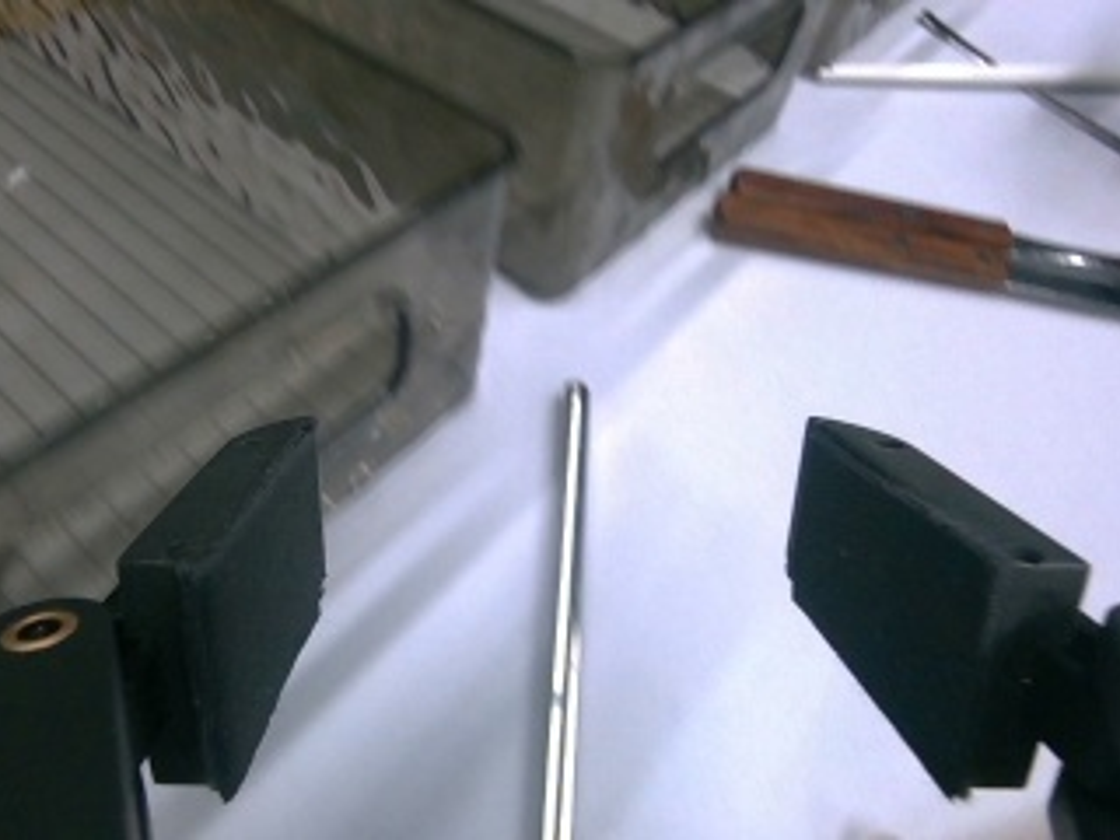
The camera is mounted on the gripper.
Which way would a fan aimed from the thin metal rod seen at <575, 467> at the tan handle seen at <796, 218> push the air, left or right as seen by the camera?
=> right
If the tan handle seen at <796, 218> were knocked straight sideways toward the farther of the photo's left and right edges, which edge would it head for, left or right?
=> left
